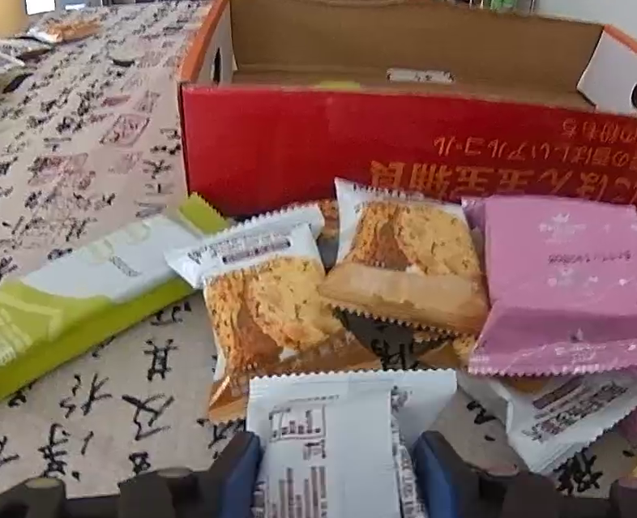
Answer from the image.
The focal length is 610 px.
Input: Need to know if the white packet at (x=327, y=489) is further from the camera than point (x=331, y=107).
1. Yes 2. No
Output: 2.
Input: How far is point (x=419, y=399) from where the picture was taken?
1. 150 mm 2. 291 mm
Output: 1.
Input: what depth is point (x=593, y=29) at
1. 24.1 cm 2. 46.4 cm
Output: 2.
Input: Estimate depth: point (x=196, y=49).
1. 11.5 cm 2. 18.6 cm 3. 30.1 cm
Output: 3.
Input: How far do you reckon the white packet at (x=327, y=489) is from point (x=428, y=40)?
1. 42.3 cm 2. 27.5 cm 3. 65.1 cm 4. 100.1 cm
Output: 1.
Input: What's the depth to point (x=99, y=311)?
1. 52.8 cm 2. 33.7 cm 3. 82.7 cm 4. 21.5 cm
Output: 4.
